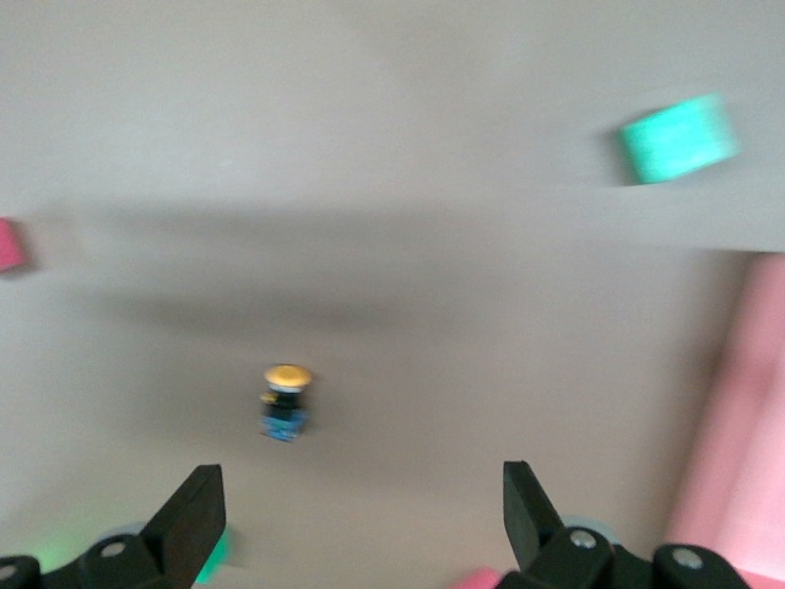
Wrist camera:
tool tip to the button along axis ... 34.4 centimetres
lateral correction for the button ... left
